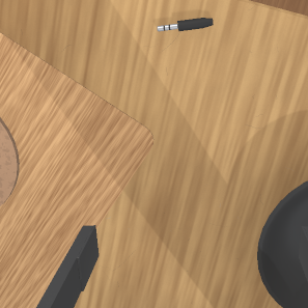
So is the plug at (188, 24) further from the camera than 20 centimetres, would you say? Yep.
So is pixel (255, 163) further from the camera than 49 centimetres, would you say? Nope.
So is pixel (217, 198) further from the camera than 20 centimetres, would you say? Yep.
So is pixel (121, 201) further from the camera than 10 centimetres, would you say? Yep.
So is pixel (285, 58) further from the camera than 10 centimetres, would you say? Yep.
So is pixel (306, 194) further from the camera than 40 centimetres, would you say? Nope.
